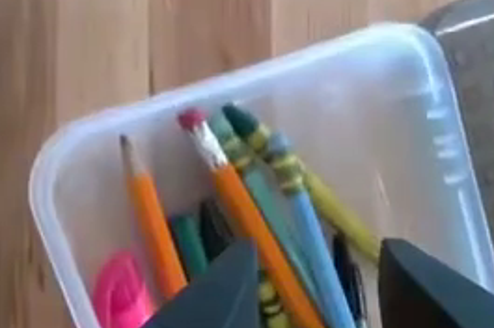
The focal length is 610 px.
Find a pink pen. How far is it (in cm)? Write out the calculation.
Location: (123, 304)
Endpoints: (95, 307), (146, 287)
Size in pixels = sqrt((146 - 95)^2 + (307 - 287)^2) = 55 px
Real size ≈ 1.5 cm
Depth = focal length * real size / size in pixels = 610 * 1.5 / 55 = 16.6 cm
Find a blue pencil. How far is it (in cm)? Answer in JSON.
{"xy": [284, 164], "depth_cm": 19.0}
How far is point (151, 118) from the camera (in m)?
0.178
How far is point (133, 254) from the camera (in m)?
0.176
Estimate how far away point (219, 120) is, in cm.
18.8
